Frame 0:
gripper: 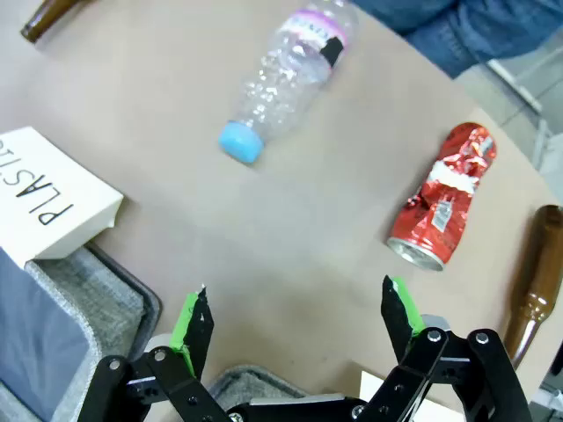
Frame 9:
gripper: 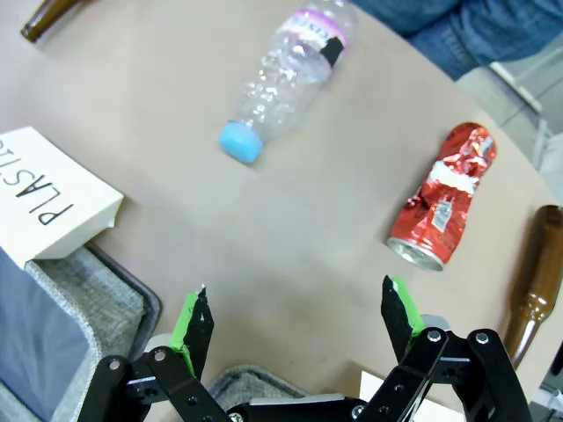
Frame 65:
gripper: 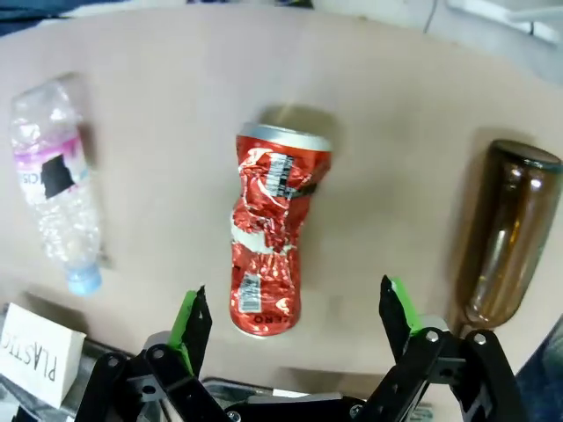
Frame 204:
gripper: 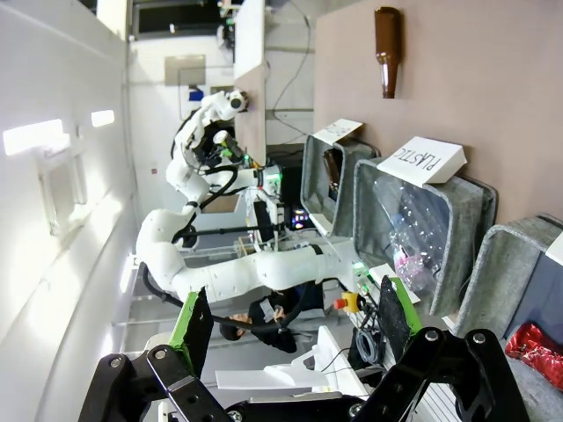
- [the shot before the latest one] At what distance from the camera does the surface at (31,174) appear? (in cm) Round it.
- 17 cm
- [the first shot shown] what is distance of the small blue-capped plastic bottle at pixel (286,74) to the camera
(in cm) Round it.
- 22 cm
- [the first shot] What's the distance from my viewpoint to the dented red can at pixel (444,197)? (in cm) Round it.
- 23 cm
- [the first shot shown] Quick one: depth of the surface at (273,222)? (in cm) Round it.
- 26 cm
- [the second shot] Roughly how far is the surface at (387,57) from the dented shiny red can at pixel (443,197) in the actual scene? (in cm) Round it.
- 16 cm
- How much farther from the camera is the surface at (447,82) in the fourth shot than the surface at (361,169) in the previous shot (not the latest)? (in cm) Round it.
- 27 cm
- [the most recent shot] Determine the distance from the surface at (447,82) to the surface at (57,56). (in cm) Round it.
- 349 cm
